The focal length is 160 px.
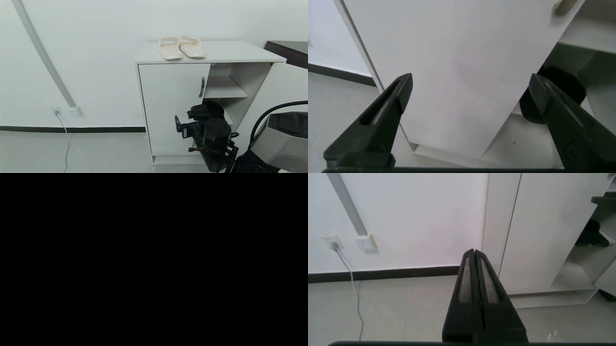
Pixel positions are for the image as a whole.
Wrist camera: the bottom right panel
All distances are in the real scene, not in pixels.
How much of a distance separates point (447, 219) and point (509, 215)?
0.953 ft

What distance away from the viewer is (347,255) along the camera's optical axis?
654 mm

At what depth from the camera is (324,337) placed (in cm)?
57.8

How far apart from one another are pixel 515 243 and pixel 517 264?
0.081 m

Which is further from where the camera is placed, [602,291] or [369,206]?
[602,291]

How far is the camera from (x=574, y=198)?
35.8 cm

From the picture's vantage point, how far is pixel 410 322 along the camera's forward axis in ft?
2.037

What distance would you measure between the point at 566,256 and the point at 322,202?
810 millimetres

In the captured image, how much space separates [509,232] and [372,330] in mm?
605

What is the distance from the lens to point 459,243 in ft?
2.201

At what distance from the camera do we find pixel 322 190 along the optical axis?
497mm

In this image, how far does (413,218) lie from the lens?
23.07 inches

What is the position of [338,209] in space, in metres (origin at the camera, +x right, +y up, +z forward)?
(-0.421, 0.179, 0.537)

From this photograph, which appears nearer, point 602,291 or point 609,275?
point 609,275

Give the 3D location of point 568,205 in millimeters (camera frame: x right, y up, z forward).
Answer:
(254, 133, 366)

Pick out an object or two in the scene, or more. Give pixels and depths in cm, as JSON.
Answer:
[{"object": "floor", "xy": [404, 307], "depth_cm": 66.0}]

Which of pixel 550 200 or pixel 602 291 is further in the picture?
pixel 602 291

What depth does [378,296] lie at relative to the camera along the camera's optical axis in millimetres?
694
